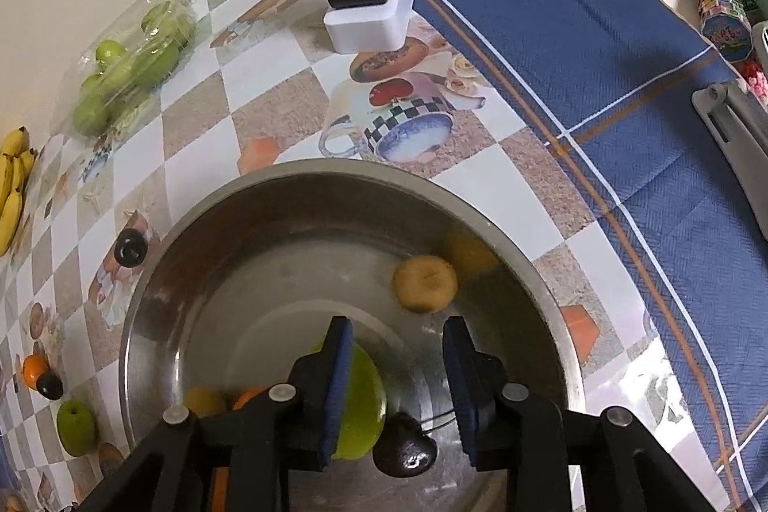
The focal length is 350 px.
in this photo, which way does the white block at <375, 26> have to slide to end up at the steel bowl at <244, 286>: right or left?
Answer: left
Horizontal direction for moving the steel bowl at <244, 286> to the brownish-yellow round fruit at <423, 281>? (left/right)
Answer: right
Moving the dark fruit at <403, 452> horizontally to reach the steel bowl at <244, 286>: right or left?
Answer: left
